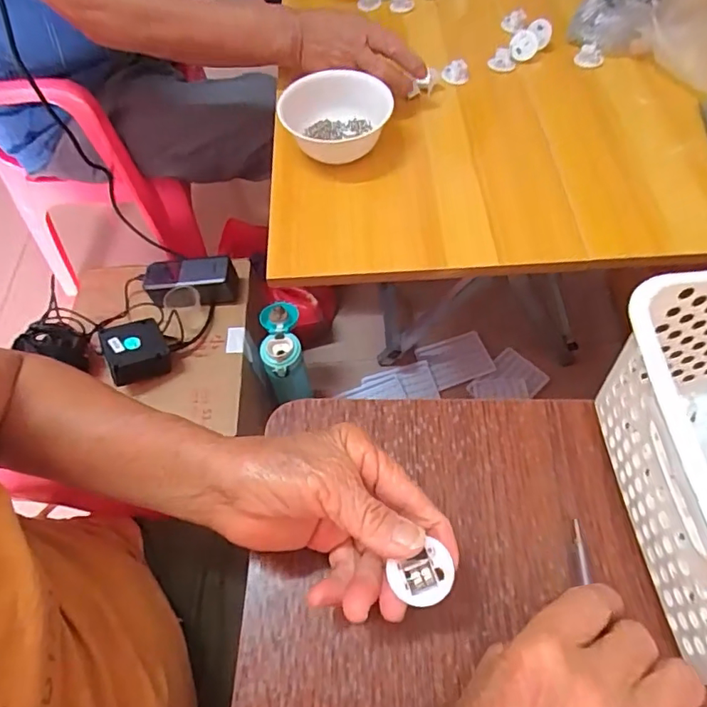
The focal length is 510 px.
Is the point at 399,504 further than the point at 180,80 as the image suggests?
No

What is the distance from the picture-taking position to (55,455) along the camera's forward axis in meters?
0.312

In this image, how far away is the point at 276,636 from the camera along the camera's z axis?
30.2cm

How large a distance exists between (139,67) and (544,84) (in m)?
0.602

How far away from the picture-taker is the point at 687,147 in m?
0.625

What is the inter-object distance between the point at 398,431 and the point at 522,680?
0.560 feet

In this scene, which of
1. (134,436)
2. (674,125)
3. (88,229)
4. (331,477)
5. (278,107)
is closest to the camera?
(331,477)

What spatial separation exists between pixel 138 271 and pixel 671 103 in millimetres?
782

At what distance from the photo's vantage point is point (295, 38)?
1.839ft

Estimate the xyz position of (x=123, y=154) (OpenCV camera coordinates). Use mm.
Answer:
(-347, -299, 770)

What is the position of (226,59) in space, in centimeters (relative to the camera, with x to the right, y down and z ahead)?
(-15.0, -34.4, 59.6)

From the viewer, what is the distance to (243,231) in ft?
3.119

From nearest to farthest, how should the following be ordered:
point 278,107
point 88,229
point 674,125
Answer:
1. point 278,107
2. point 674,125
3. point 88,229

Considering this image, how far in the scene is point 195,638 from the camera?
405mm

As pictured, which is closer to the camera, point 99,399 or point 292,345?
point 99,399

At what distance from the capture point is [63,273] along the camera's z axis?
1.041 m

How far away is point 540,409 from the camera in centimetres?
36.3

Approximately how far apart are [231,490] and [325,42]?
0.523 metres

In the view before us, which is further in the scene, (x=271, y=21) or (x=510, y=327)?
(x=510, y=327)

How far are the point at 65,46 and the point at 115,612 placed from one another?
79.7 centimetres

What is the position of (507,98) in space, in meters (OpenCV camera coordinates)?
(0.193, -0.320, 0.641)

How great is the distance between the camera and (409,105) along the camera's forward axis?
58.1cm

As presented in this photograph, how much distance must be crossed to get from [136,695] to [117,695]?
0.013 m
